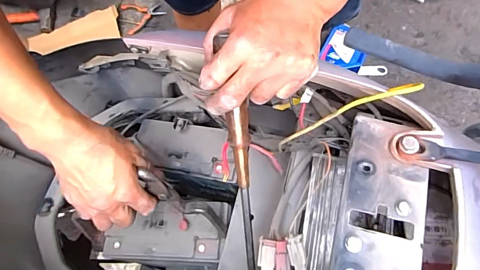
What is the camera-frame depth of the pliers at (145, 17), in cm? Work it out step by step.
Edges: (118, 14), (166, 14)
True size across the line of sight ~ 16.4 cm
Apparent size = 166 - 118 = 48 px
Focal length ~ 380 px
Depth = focal length * true size / apparent size = 380 * 16.4 / 48 = 129.8 cm
